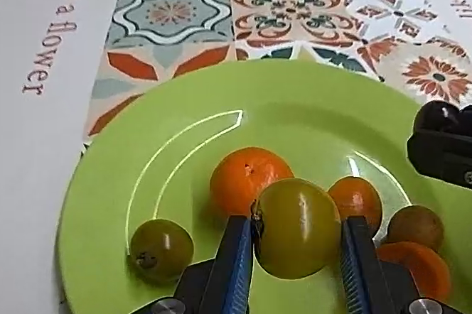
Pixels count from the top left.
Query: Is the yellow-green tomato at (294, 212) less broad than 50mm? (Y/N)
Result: Y.
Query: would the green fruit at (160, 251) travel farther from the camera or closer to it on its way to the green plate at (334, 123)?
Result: farther
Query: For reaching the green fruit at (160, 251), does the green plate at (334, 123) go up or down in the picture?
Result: down
